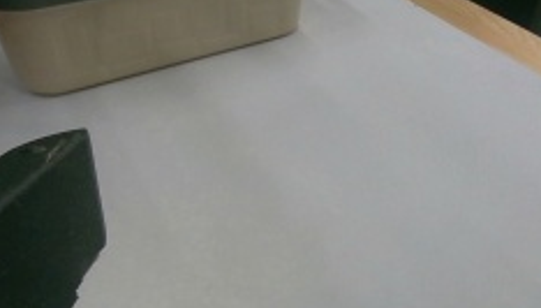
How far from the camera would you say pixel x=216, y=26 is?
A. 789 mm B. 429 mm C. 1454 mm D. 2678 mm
B. 429 mm
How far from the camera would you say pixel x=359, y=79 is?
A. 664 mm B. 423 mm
B. 423 mm
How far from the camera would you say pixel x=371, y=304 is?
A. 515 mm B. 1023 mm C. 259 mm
C. 259 mm
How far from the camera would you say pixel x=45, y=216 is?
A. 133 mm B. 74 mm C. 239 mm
B. 74 mm
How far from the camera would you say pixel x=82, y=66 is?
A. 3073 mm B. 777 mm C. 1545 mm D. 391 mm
D. 391 mm
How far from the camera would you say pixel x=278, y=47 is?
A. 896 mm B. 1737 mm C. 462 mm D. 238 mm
C. 462 mm
